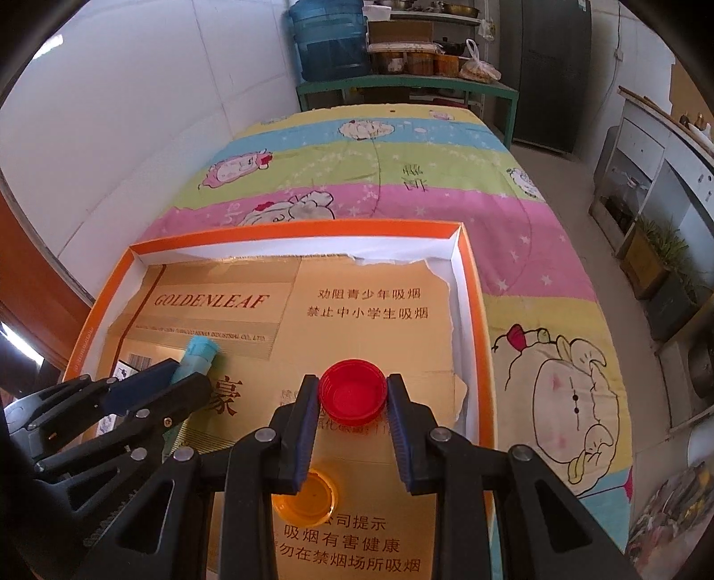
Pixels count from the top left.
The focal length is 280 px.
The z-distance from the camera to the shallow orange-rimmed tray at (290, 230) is 7 inches.
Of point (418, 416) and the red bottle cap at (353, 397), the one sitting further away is the red bottle cap at (353, 397).
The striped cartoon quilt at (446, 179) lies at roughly 10 inches from the camera.
